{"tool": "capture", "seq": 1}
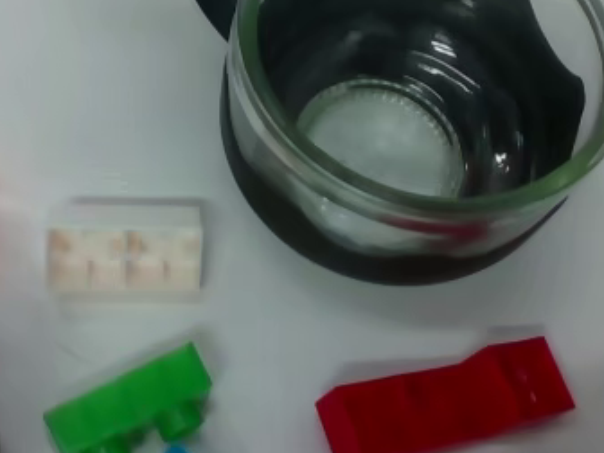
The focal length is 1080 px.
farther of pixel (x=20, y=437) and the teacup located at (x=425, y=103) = the teacup located at (x=425, y=103)
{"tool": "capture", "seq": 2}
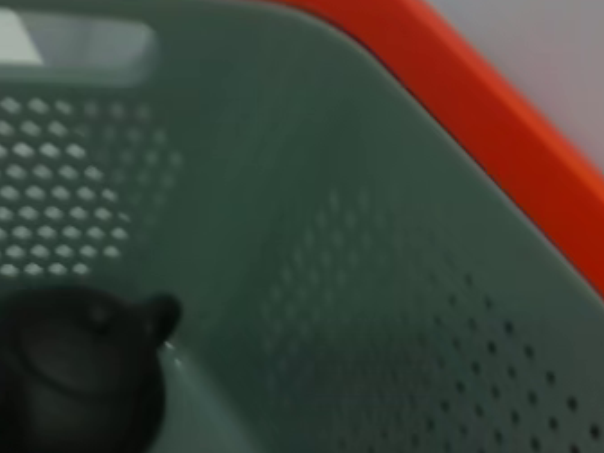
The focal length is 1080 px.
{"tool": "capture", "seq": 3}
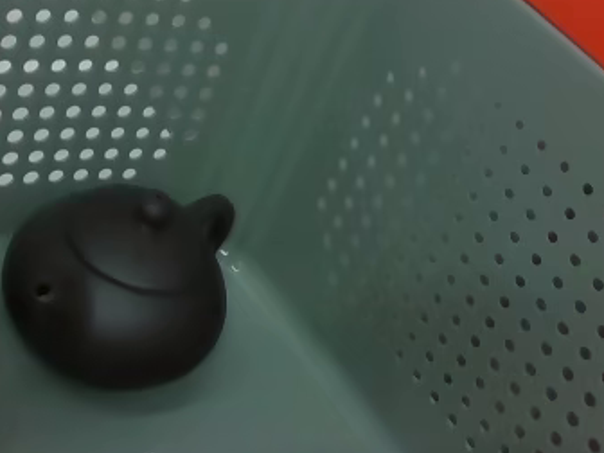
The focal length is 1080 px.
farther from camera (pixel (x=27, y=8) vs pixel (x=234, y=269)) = pixel (x=234, y=269)
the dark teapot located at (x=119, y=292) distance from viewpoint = 36 centimeters
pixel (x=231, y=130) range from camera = 41 centimeters
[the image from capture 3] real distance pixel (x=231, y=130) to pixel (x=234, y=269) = 7 centimeters
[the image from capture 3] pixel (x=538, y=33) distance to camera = 33 centimeters
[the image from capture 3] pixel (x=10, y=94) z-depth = 36 centimeters
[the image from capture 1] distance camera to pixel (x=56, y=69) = 24 centimeters
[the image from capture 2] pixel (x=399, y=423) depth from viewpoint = 38 centimeters
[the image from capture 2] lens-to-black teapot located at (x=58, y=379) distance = 37 centimeters
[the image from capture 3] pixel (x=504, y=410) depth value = 36 centimeters
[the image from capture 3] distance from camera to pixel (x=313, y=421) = 41 centimeters
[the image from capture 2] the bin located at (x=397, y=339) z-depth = 38 centimeters
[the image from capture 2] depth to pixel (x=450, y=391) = 36 centimeters
